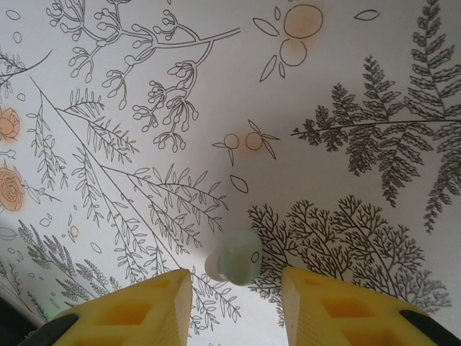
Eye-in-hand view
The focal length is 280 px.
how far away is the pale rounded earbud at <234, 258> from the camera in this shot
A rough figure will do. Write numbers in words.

ten centimetres

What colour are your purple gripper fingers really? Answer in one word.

Yellow

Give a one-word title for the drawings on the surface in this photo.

Botanicals

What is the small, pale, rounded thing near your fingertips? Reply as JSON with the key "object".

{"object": "what looks like an earbud"}

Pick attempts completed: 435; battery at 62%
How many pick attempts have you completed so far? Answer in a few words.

435 pick attempts

